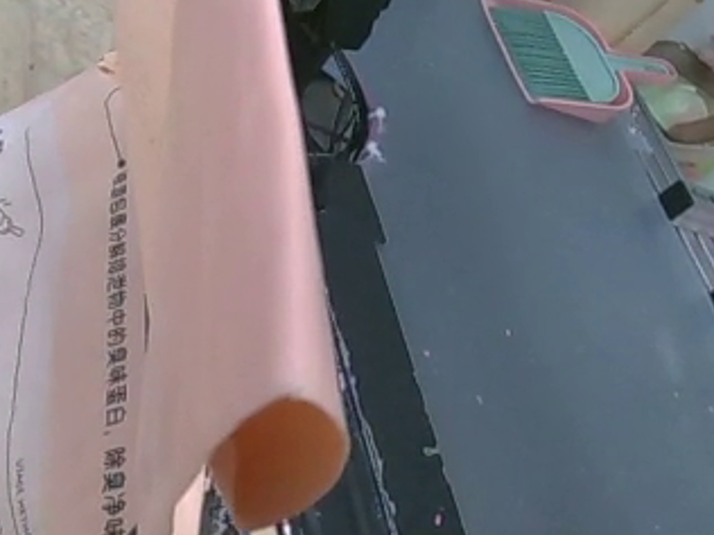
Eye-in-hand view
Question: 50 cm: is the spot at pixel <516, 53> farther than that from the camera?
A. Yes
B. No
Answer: A. Yes

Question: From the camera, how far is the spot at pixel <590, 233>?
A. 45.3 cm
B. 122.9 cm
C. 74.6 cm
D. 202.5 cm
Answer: C. 74.6 cm

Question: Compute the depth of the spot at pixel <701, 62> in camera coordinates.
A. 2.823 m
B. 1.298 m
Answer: A. 2.823 m

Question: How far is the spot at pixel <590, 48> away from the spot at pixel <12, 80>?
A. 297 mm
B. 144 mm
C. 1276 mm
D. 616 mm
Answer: D. 616 mm

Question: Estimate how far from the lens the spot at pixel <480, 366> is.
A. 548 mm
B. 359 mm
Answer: A. 548 mm

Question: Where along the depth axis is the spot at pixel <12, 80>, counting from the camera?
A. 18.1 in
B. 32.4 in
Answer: A. 18.1 in

